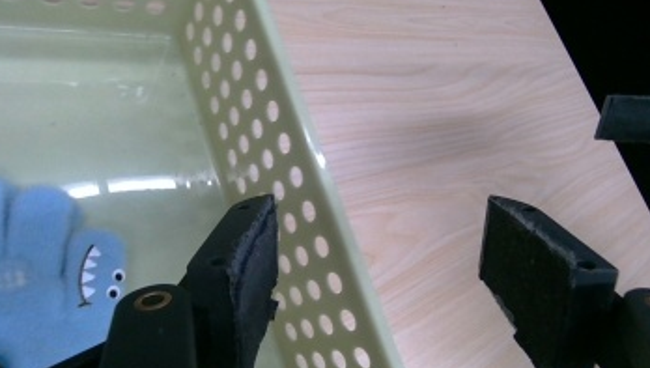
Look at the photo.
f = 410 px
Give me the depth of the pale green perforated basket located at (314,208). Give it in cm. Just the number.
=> 16.1
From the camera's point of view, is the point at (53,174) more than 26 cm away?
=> no
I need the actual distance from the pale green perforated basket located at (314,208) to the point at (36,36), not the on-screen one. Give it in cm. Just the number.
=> 16.2
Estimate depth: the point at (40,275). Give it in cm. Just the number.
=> 15.4
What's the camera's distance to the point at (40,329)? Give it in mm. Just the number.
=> 146
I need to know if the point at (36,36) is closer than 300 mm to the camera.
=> yes
